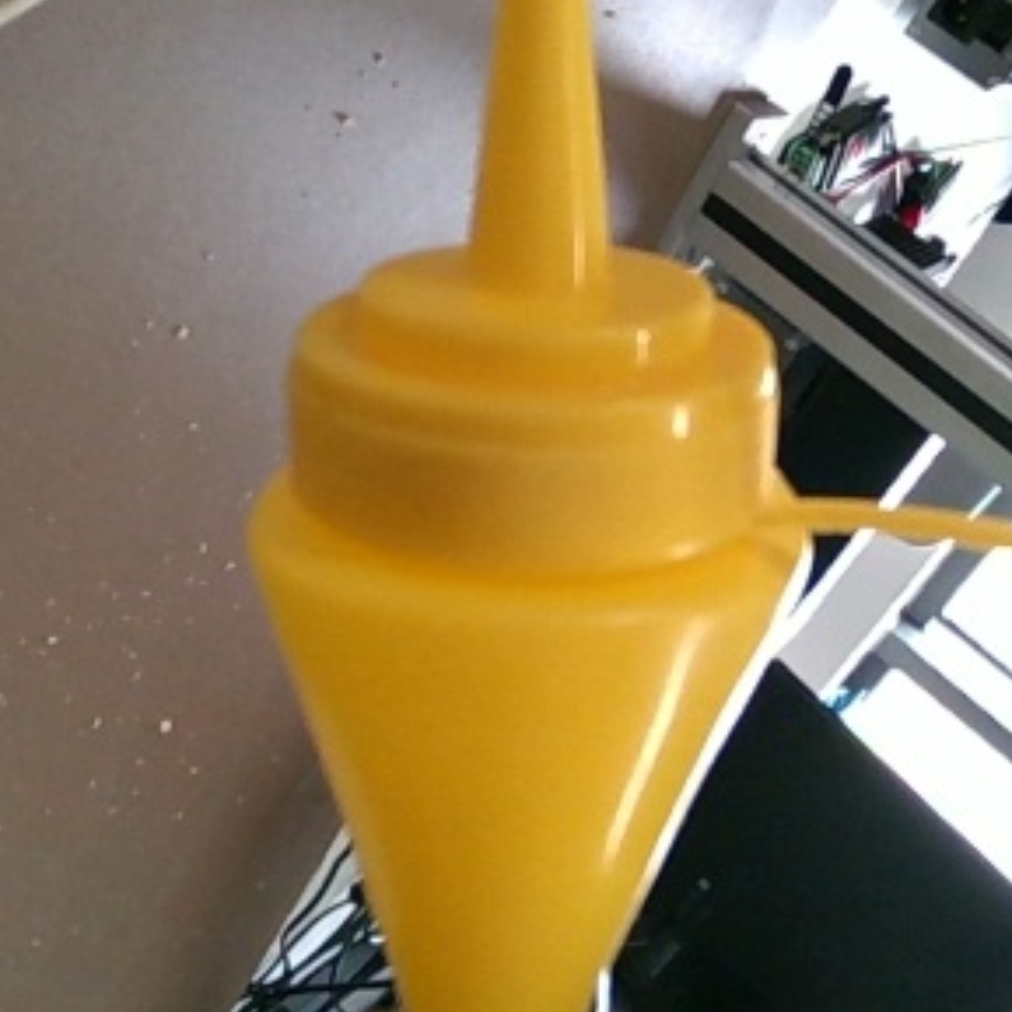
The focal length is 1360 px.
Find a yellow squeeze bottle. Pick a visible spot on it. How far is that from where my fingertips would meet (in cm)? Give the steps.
Where the fingertips would meet: pixel (535, 968), depth ≈ 16.4 cm
Yellow squeeze bottle: pixel (527, 572), depth ≈ 9.9 cm
Ahead = object depth - fingertip depth = 9.9 - 16.4 = -6.5 cm
Right of the fingertips ≈ 0.4 cm
Down from the fingertips ≈ -5.3 cm
Total distance = sqrt(ahead^2 + right^2 + down^2) = sqrt((-6.5)^2 + 0.4^2 + (-5.3)^2) = 8.4 cm
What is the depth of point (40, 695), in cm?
40.7
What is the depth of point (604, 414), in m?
0.098
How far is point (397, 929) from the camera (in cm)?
10.7
